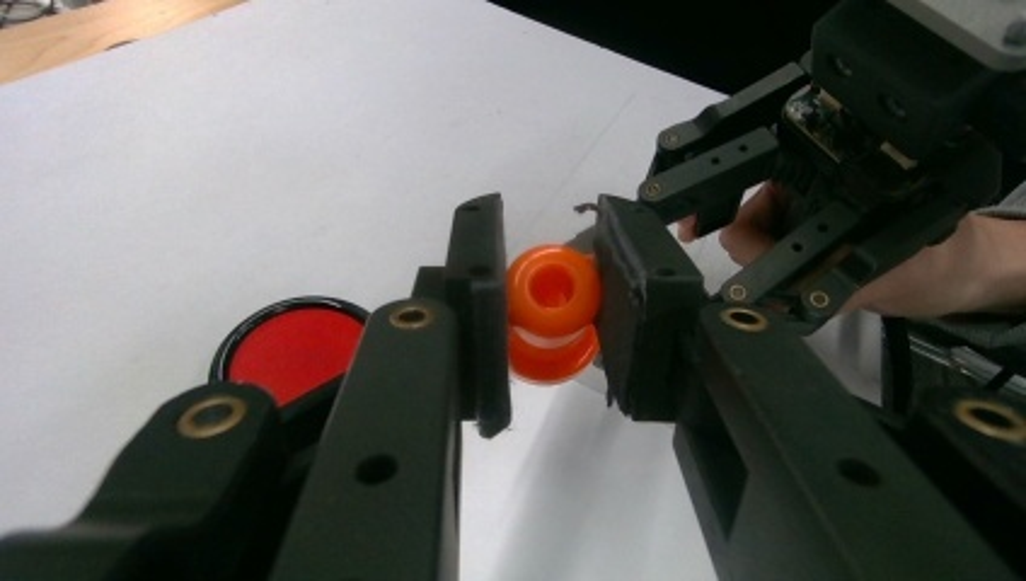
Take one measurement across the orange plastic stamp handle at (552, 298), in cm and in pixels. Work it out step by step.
Real size ≈ 2.8 cm
Edges: (552, 245), (552, 383)
Size in the image = 383 - 245 = 138 px
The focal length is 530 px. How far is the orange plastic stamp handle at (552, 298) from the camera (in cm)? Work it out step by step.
Distance from the camera = focal length × real size / size in the image = 530 × 2.8 / 138 = 10.8 cm
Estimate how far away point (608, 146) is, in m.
0.369
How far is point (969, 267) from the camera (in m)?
0.188
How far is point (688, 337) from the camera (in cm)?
8.2
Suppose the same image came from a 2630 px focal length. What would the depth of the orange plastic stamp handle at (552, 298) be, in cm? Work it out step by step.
Distance from the camera = focal length × real size / size in the image = 2630 × 2.8 / 138 = 53.4 cm
